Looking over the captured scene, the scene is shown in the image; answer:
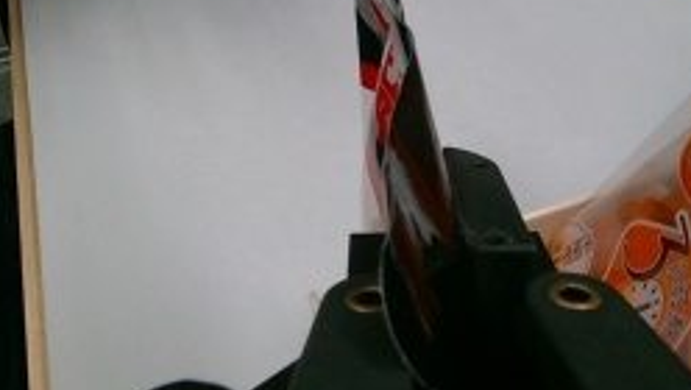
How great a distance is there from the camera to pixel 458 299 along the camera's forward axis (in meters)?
0.078

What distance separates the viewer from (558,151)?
357mm

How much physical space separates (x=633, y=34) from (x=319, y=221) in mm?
269

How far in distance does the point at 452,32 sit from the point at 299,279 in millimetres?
219

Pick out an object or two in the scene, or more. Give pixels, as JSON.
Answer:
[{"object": "thin red packet", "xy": [388, 84]}]

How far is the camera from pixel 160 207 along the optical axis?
0.350m

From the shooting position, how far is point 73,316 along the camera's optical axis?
1.030 ft

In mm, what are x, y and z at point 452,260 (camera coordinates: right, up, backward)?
(14, -8, -79)

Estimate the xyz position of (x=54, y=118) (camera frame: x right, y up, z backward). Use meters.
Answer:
(-0.184, 0.049, -0.396)

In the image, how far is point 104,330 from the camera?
0.309 meters

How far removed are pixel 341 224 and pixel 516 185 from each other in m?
0.104

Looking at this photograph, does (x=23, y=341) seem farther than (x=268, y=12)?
No

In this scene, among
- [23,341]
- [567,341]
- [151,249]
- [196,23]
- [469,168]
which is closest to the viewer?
[567,341]

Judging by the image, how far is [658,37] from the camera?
413mm

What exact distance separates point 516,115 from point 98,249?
256mm

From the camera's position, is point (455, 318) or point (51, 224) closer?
point (455, 318)

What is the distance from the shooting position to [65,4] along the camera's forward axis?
1.525 ft

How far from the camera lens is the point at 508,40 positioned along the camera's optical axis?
0.419 m
